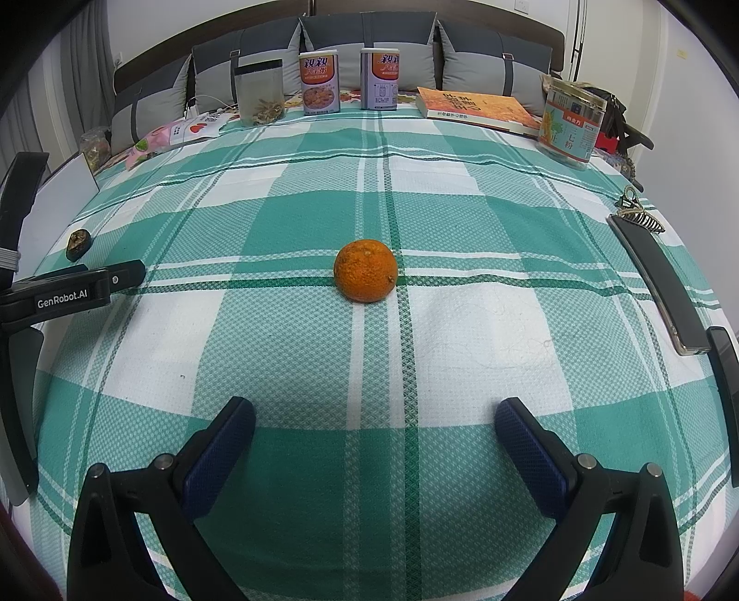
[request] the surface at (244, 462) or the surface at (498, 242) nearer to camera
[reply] surface at (244, 462)
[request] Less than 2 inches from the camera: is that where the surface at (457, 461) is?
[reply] No
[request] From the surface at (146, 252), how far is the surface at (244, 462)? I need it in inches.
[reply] 7.5
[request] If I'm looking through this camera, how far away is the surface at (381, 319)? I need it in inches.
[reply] 5.3
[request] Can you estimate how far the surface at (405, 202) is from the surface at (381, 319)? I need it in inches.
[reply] 4.2
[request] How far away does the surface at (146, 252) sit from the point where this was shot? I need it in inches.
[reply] 6.8
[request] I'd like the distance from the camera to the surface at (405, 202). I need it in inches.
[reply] 7.7
